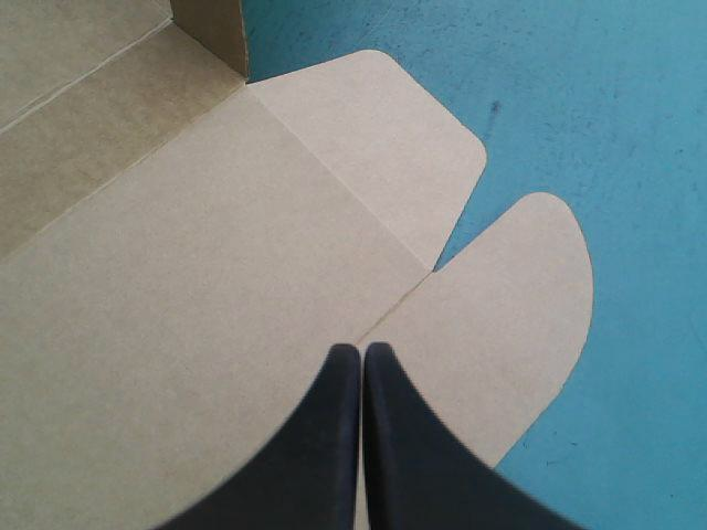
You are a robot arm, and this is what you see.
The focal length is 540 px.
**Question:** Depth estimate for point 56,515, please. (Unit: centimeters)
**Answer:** 29.0 centimeters

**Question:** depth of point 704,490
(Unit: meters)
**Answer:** 0.306 meters

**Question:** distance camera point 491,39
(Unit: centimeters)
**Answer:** 42.0 centimeters

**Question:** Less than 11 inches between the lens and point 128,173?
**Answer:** No

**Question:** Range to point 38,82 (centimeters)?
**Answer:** 39.4 centimeters

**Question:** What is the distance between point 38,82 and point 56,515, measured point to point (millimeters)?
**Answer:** 286 millimeters

